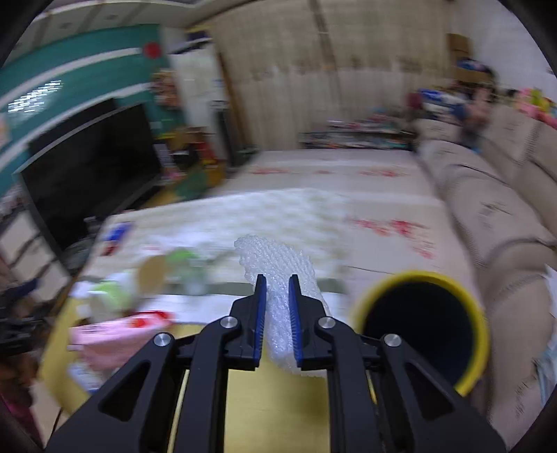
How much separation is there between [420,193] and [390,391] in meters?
1.605

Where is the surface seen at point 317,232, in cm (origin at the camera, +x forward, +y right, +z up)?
(34.5, 6.8, -0.6)

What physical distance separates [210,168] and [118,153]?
3.495ft

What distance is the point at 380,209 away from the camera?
1.220 metres

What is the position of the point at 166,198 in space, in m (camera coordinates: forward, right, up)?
(1.719, -0.977, 0.268)

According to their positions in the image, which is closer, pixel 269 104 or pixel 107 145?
pixel 107 145

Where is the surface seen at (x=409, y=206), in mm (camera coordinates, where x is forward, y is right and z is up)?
(1178, 857, 144)

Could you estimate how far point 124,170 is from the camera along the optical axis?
153.3 centimetres

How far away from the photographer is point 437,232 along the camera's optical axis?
0.948 meters

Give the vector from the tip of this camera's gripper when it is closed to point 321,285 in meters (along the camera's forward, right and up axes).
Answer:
(0.146, 0.060, -0.039)

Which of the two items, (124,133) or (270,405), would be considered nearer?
(270,405)

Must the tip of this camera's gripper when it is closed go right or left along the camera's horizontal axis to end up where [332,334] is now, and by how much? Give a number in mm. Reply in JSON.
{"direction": "right", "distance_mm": 19}

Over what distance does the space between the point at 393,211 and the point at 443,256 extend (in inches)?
17.70

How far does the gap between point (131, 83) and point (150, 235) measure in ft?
7.391

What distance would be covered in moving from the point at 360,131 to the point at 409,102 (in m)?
0.755

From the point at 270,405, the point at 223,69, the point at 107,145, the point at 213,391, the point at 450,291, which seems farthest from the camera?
the point at 223,69

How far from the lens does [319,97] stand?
225.5cm

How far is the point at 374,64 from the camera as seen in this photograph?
1.747 m

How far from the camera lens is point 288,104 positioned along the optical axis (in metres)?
2.383

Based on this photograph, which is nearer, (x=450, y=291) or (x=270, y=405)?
(x=270, y=405)

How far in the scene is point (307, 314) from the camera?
0.084 m

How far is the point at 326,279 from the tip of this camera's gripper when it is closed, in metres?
0.169

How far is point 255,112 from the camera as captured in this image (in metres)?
2.534

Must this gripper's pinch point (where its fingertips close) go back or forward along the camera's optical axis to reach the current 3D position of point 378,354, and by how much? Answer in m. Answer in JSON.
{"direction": "back", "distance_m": 0.067}

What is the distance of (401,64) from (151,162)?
2932 millimetres

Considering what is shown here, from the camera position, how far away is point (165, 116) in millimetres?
2032

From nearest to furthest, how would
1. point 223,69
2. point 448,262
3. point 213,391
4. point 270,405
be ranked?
1. point 213,391
2. point 270,405
3. point 448,262
4. point 223,69
